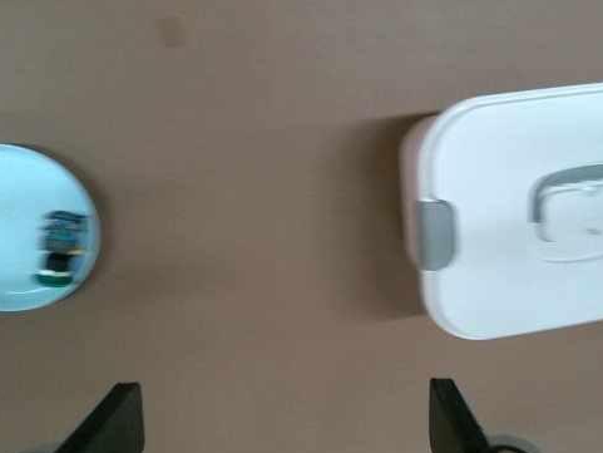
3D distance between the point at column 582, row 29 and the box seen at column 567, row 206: 26 cm
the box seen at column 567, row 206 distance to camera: 45 cm
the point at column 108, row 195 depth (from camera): 55 cm
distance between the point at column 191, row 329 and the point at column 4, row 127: 30 cm
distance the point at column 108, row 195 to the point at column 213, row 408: 30 cm
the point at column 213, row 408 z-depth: 64 cm
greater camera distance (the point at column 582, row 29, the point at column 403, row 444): the point at column 403, row 444
